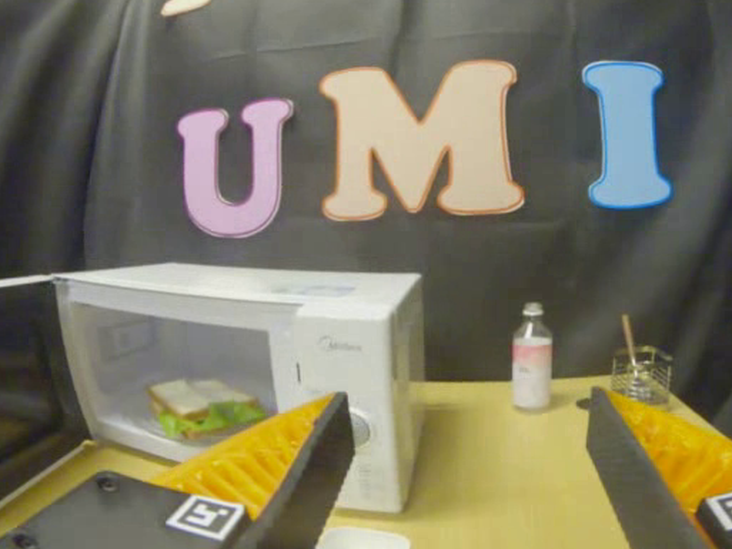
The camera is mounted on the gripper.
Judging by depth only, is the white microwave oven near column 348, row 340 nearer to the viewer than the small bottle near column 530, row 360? Yes.
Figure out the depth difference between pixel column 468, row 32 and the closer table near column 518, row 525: 35.5 centimeters.
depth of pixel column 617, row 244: 70.0 centimeters.
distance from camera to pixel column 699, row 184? 62.8 centimeters.
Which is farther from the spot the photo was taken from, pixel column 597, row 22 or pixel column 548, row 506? Pixel column 597, row 22.
